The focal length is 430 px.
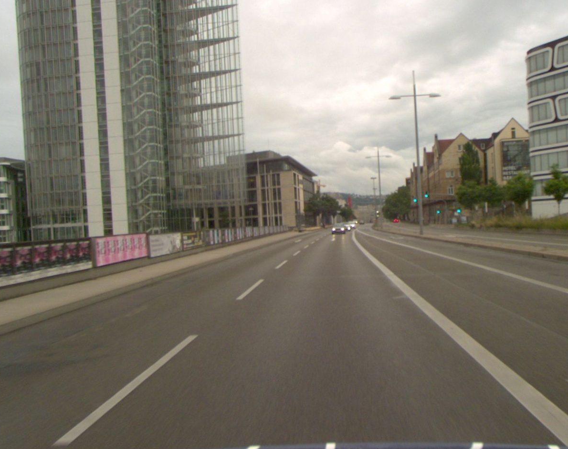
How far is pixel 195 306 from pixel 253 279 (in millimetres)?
4039

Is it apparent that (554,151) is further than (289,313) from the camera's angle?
Yes

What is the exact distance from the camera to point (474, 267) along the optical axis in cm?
1279

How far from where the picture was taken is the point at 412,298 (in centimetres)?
859

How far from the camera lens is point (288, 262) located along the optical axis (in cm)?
1814

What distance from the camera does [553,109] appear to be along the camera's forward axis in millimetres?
55972

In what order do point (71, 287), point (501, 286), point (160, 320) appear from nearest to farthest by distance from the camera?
1. point (160, 320)
2. point (501, 286)
3. point (71, 287)

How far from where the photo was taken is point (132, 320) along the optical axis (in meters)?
8.26

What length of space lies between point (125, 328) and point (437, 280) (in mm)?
7365

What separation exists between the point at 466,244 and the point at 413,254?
20.8 ft

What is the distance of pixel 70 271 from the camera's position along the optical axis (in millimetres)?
12104

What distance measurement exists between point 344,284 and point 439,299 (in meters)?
2.96

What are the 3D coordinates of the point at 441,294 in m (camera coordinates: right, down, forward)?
(3.38, 1.49, 8.89)

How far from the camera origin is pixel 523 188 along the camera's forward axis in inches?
1748

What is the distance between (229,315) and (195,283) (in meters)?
5.14

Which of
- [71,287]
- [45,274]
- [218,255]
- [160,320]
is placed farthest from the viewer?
[218,255]

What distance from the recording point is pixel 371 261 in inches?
622

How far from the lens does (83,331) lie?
7.68 m

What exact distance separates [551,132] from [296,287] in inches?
2374

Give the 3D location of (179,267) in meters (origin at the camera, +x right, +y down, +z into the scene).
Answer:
(-3.74, 1.61, 16.66)

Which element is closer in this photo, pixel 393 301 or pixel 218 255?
pixel 393 301

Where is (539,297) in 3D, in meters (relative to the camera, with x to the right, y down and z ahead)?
(5.01, 1.43, 7.95)

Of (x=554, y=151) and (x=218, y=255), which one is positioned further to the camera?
(x=554, y=151)
